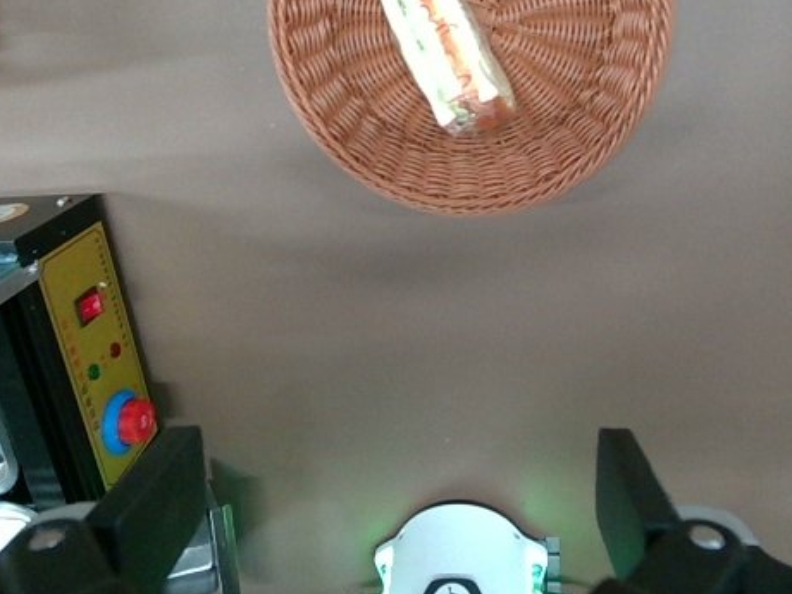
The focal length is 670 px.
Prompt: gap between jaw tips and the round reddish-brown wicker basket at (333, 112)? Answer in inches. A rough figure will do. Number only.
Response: 16

